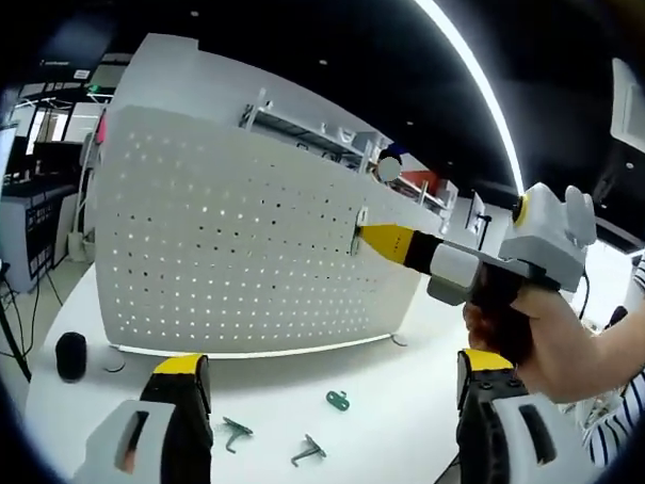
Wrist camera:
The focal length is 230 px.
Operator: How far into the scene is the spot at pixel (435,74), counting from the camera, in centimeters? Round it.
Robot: 175 cm
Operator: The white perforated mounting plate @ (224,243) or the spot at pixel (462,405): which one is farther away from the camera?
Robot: the white perforated mounting plate @ (224,243)
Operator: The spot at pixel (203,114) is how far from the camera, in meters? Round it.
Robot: 2.03 m
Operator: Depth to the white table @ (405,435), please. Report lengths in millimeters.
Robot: 250 mm
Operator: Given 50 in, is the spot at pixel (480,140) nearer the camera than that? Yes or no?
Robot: no
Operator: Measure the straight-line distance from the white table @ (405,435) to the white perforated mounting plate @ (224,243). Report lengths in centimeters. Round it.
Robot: 42 cm
